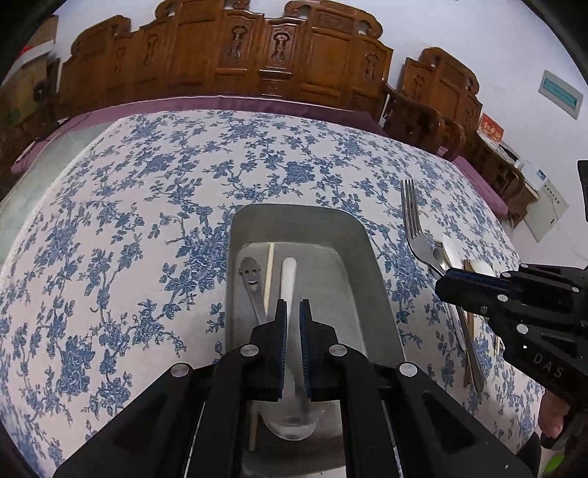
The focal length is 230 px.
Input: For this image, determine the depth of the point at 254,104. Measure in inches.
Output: Estimated at 32.4 in.
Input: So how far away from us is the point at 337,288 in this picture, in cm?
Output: I'd say 22.2 cm.
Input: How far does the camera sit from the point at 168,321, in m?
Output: Around 0.168 m.
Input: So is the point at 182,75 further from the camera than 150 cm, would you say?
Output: No
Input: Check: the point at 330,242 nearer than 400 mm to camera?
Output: Yes
